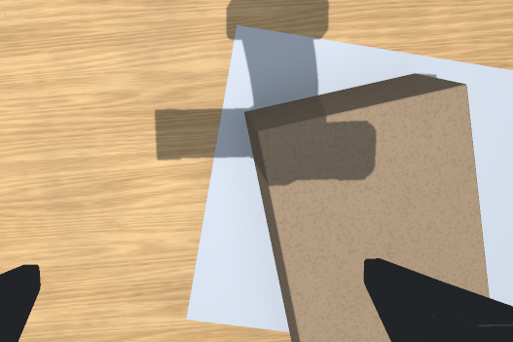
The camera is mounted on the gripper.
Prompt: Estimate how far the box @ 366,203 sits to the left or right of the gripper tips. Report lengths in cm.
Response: Laterally, the box @ 366,203 lies away from the gripper tips by 11.7 centimetres to the right.

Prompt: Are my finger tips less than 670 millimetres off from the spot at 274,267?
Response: yes

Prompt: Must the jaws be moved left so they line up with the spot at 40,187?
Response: yes

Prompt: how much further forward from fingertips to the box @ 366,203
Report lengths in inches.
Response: Only counting the approach direction, the box @ 366,203 is forward of the fingertip plane by 7.0 inches.

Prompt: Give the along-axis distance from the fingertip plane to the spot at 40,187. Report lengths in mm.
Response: In the gripper's forward direction, the gap from the tips to the spot at 40,187 measures 247 millimetres.

